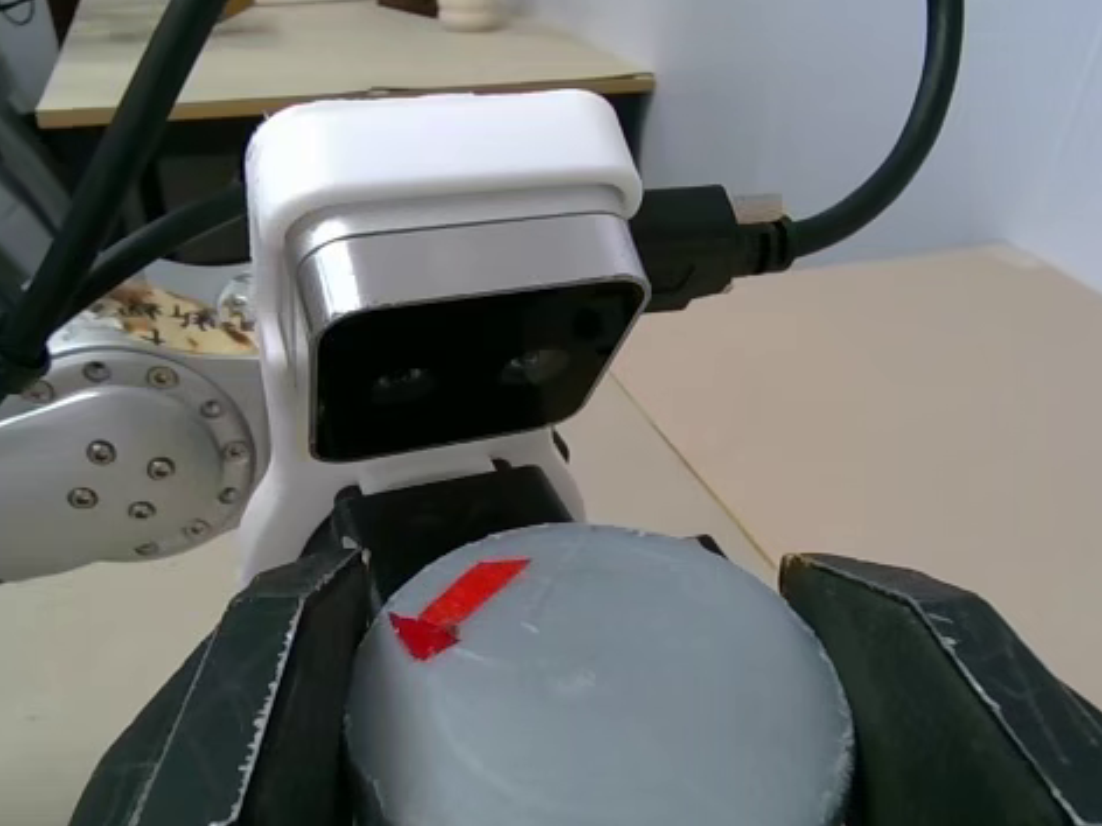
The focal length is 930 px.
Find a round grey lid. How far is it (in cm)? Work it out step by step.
Position in the image: (601, 757)
Endpoints: (349, 752), (851, 752)
Span in pixels = 851 - 349 = 502 px
Actual span ~ 4.4 cm
Depth = focal length * actual span / span in pixels = 930 * 4.4 / 502 = 8.2 cm
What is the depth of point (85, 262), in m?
0.119
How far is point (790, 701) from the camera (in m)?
0.083
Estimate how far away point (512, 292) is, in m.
0.107
